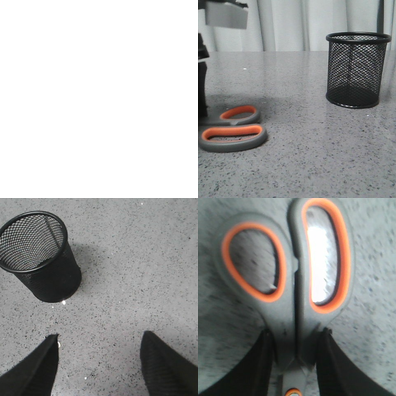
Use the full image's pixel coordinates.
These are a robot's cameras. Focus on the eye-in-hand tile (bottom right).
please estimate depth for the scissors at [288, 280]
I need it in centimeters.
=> 11.7 cm
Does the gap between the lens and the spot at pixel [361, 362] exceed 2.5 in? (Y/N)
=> Y
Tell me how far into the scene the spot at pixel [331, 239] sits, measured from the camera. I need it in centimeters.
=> 12.5 cm
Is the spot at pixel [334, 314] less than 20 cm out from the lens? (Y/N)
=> Y
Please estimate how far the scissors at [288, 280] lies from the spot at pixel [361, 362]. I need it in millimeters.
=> 79 mm
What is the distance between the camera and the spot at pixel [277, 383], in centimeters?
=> 13.1 cm
